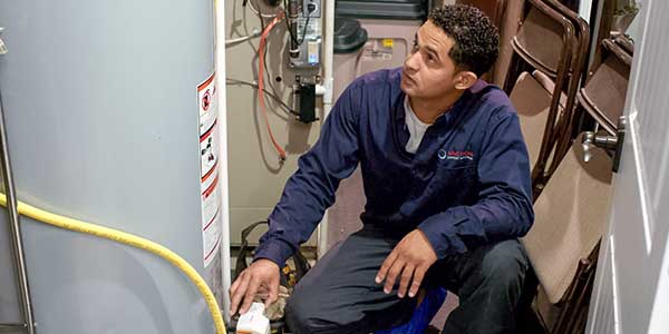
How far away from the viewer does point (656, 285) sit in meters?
0.80

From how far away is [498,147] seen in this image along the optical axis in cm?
176

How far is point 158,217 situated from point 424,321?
1029 millimetres

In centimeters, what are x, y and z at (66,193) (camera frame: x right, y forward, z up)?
(-41, 107, -4)

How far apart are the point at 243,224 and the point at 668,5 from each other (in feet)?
6.26

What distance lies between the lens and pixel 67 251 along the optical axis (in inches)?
43.4

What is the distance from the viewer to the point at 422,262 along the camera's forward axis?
1.59 m

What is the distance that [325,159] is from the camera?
1842 millimetres

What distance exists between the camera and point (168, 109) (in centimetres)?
109

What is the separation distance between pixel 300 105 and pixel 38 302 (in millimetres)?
1415

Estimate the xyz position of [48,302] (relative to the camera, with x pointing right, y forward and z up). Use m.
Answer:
(-0.46, 1.14, -0.22)

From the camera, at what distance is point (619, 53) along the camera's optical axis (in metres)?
1.77

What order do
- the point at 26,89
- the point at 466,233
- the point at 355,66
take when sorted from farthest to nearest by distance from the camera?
the point at 355,66
the point at 466,233
the point at 26,89

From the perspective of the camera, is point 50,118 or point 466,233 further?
point 466,233

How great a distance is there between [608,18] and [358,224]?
1329 millimetres

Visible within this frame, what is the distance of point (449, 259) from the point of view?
5.94 feet

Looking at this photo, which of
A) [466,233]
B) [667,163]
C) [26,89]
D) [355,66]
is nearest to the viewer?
[667,163]

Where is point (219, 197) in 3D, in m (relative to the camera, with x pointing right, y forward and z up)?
(-0.21, 1.30, -0.06)

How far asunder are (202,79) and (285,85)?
130cm

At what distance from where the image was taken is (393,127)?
187 cm

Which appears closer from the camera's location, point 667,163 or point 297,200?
point 667,163

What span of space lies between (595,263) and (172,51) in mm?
1136

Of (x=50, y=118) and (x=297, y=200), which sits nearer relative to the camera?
(x=50, y=118)
